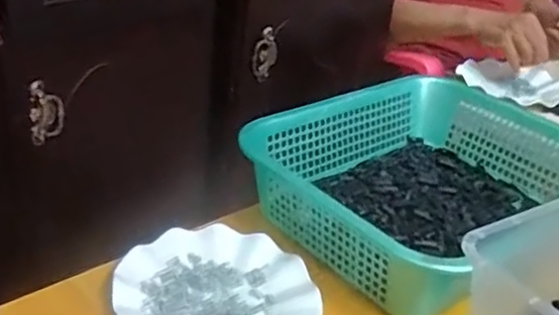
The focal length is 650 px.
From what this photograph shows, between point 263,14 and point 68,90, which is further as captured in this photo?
point 263,14

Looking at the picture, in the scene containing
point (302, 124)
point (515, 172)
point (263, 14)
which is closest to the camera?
point (302, 124)

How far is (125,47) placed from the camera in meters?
0.88

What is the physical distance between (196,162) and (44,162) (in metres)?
0.25

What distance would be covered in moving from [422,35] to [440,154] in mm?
415

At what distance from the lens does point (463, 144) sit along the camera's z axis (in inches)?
35.69

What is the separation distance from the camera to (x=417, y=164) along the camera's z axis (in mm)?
863

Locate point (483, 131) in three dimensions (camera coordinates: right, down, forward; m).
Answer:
(0.278, -0.036, 0.899)

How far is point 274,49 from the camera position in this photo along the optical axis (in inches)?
40.21

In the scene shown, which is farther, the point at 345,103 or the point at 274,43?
the point at 274,43

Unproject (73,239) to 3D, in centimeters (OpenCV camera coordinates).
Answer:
(-33.6, 13.3, 105.6)

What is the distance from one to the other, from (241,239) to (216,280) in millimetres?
55

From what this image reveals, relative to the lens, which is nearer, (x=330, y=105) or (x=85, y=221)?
(x=330, y=105)

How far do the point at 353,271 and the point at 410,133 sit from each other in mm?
340

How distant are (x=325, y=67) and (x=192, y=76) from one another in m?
0.26

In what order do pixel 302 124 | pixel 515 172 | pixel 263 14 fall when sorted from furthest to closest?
1. pixel 263 14
2. pixel 515 172
3. pixel 302 124

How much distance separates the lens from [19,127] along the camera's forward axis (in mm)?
890

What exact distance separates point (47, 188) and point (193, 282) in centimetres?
45.5

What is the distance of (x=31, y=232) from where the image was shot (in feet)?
3.33

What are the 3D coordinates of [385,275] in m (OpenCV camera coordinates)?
(0.097, 0.107, 0.608)

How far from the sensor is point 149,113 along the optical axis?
3.251ft

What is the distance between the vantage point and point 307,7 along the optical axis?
3.410ft

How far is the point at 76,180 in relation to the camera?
99.9cm
